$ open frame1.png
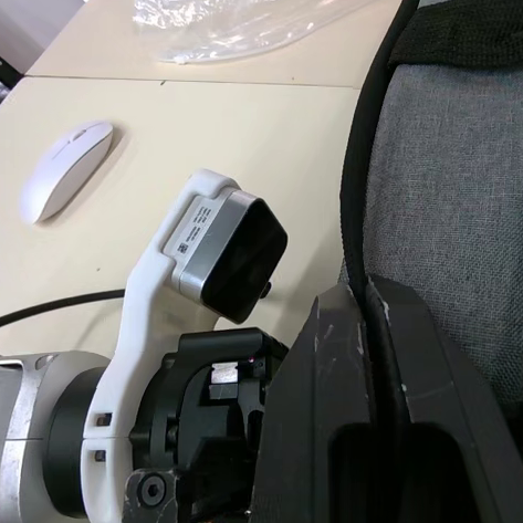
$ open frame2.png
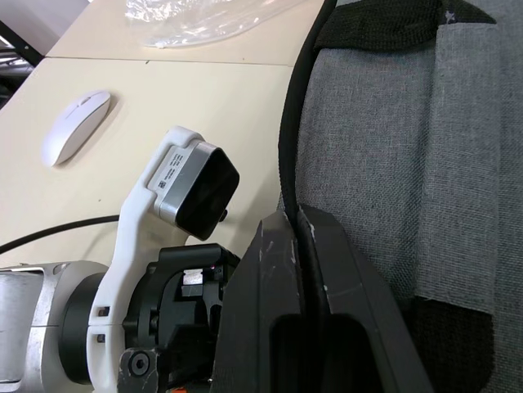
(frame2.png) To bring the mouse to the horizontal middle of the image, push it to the right.
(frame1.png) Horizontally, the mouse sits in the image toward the left.
